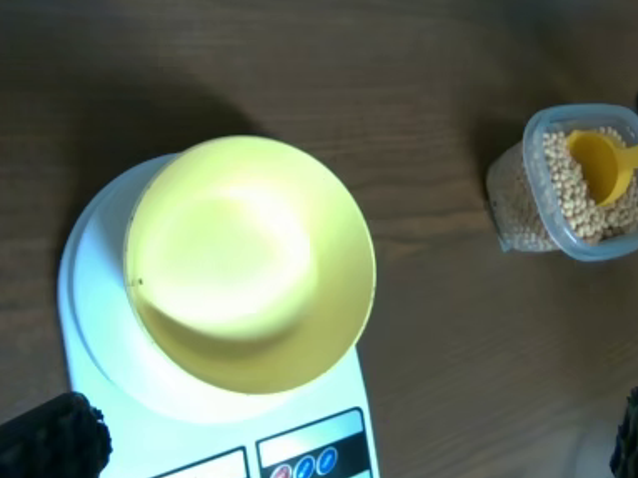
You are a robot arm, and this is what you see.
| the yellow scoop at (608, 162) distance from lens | 43.1 cm |
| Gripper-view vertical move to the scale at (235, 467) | down |
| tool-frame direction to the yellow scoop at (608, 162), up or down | down |
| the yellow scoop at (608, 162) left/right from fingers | 19.4 cm to the right |
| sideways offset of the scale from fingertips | 6.7 cm to the left |
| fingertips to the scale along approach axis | 12.8 cm |
